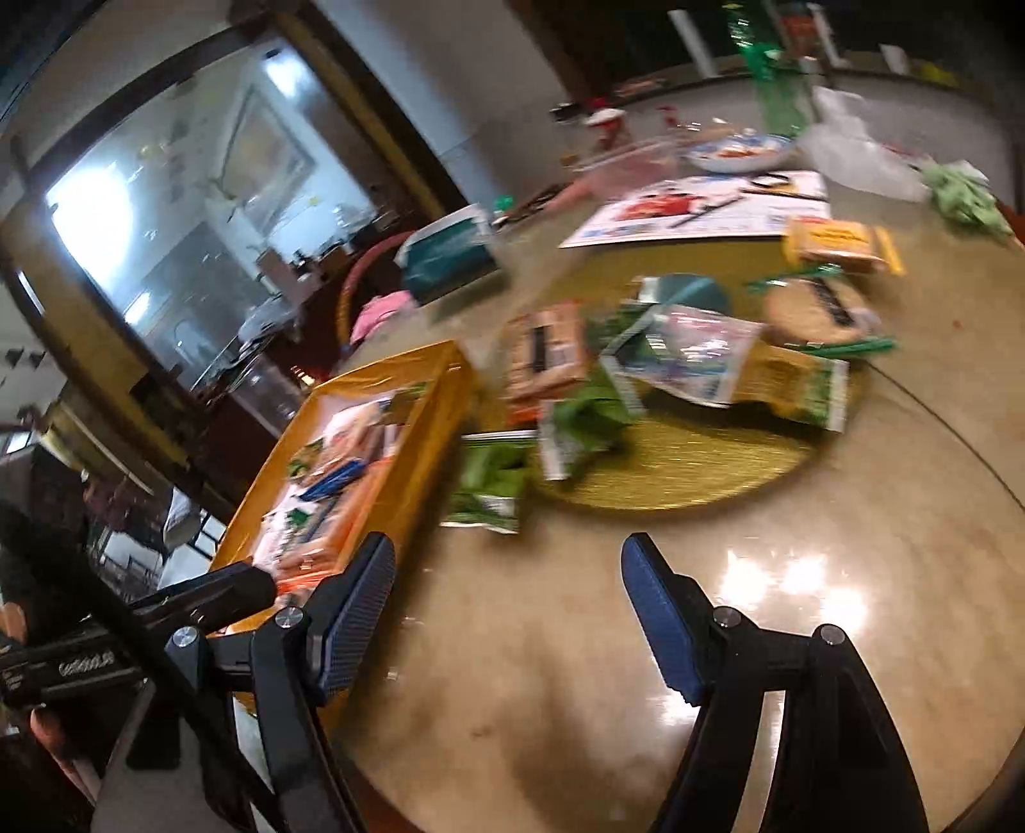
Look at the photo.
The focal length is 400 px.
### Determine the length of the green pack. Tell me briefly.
Looks like 5.5 cm.

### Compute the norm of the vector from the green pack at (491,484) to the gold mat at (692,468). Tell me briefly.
Roughly 11.0 cm in a straight line.

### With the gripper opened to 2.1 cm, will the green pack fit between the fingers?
nope

